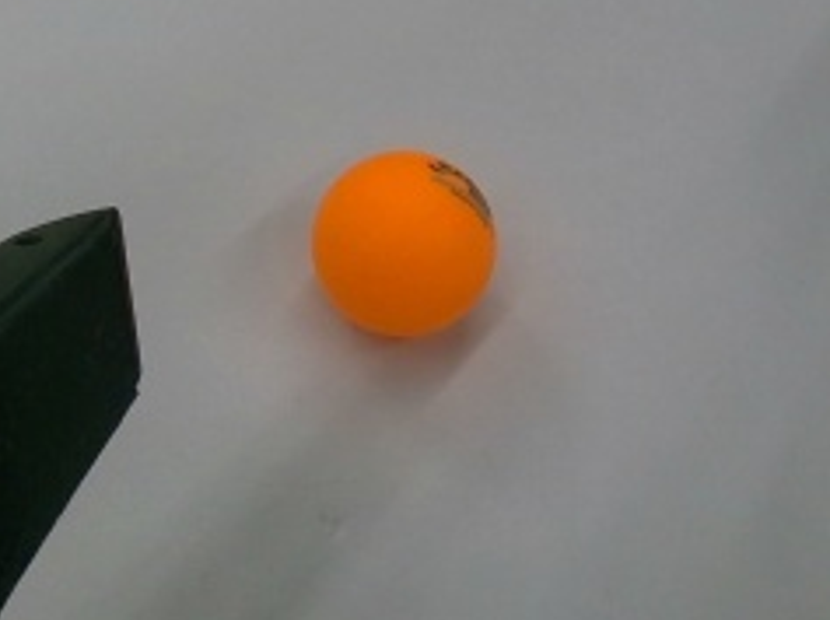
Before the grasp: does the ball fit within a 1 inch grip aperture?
Nope
